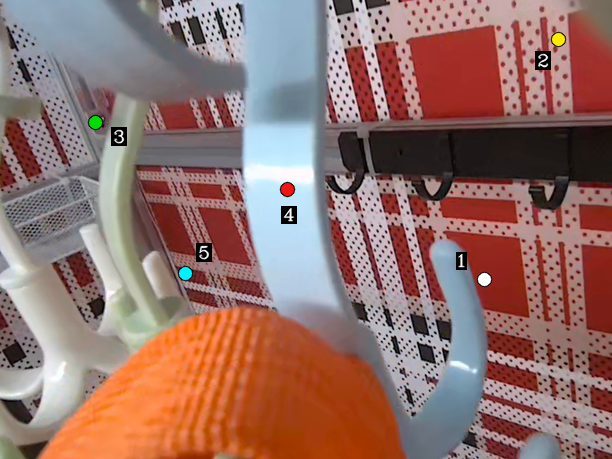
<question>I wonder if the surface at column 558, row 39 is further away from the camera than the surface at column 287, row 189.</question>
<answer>Yes.</answer>
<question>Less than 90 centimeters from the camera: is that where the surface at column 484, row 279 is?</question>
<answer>Yes.</answer>
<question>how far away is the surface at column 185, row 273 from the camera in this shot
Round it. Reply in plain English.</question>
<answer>The surface at column 185, row 273 sits 81 centimeters from the camera.</answer>
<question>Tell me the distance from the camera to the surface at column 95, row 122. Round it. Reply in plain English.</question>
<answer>Looking through the camera, the surface at column 95, row 122 is about 75 centimeters away.</answer>
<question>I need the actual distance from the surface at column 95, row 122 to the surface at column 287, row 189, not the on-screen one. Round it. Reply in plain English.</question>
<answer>The surface at column 287, row 189 lies at a distance from the surface at column 95, row 122 of about 72 centimeters.</answer>
